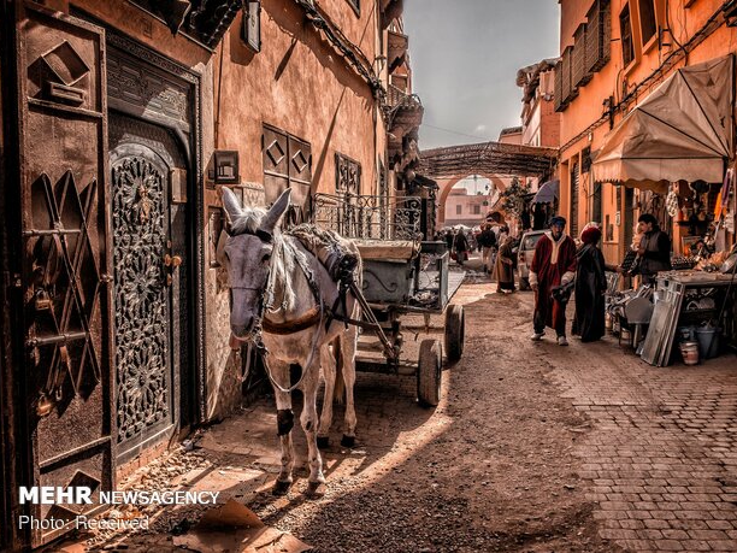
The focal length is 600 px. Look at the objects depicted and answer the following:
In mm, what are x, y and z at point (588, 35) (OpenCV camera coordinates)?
(6061, -6643, 16497)

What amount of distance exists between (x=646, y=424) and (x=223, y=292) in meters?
4.08

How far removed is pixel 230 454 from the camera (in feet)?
15.9

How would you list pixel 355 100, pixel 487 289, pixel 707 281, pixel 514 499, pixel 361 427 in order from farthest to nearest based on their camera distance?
pixel 487 289 > pixel 355 100 > pixel 707 281 > pixel 361 427 > pixel 514 499

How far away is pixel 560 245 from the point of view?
9123 mm

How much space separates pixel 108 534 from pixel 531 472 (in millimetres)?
2920

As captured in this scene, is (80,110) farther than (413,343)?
No

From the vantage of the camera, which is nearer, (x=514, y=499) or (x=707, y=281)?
(x=514, y=499)

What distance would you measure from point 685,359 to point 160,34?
22.4 ft

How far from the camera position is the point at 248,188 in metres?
6.06

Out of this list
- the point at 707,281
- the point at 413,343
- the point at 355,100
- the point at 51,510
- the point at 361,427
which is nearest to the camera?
the point at 51,510

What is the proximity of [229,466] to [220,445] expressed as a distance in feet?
1.63

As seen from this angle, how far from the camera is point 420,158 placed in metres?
25.7

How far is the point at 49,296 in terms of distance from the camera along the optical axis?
3244 mm

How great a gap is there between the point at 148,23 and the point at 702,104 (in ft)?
23.2

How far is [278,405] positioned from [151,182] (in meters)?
1.99

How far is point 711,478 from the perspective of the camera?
420 centimetres

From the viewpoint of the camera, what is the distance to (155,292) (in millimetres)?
4727

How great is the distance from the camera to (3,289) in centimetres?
300

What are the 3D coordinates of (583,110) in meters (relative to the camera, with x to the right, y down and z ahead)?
(6.37, -4.93, 17.73)

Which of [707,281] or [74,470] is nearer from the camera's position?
[74,470]

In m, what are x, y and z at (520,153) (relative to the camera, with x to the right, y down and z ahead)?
(5.78, -4.66, 22.70)

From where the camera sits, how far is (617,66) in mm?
14341
